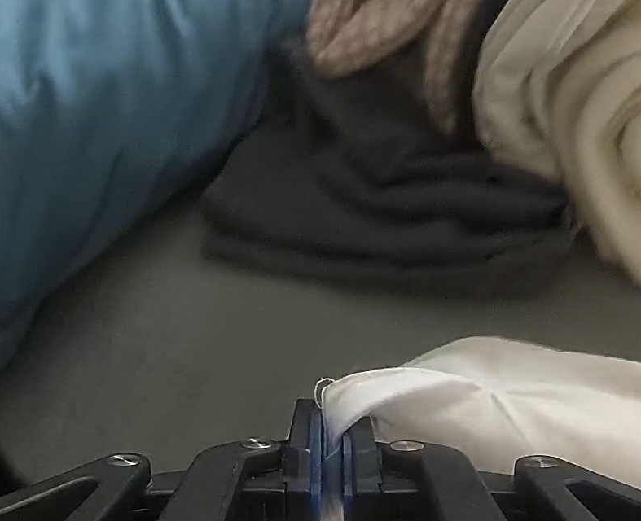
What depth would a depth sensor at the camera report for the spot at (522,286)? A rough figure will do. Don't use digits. thirty-one centimetres
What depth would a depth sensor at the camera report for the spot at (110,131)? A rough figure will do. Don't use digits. thirty-five centimetres
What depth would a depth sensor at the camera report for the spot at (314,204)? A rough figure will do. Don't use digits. thirty-six centimetres
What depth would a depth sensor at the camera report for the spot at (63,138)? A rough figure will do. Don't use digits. thirty-three centimetres
